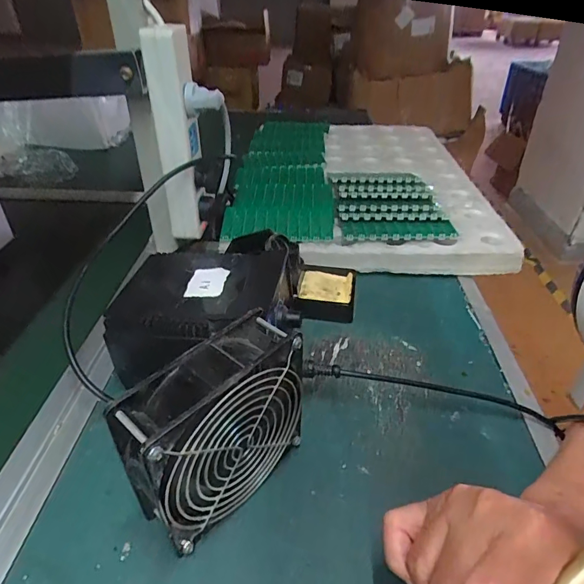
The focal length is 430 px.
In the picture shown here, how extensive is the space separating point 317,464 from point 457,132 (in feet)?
7.01

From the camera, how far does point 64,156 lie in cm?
76.0

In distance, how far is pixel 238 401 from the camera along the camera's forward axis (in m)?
0.25

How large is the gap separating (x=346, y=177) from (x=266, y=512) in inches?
19.12

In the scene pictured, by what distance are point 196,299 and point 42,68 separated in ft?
0.92

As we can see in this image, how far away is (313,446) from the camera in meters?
0.34

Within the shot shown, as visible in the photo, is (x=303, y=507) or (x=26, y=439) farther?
(x=26, y=439)

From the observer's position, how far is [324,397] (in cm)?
37.9

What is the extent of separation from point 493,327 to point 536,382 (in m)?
1.21

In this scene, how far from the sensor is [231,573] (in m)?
0.27

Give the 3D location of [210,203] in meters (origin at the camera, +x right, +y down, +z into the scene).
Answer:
(-0.100, -0.108, 0.522)

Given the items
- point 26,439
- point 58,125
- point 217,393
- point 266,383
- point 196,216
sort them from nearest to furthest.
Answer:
point 217,393
point 266,383
point 26,439
point 196,216
point 58,125

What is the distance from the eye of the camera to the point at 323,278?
0.49m

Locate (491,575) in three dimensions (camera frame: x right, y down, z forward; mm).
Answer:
(83, 117, 176)

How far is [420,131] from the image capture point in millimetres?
877

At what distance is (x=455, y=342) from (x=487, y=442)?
0.397ft

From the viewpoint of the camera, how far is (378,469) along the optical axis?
0.33 meters

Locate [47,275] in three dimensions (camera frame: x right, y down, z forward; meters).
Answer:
(-0.434, -0.029, 0.757)

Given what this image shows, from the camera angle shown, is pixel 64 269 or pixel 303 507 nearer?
pixel 303 507

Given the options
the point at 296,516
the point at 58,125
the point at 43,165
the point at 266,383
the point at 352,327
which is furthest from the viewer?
the point at 58,125

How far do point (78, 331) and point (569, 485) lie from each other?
2.046 ft

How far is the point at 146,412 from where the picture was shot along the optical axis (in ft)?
0.78

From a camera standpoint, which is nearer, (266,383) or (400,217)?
(266,383)
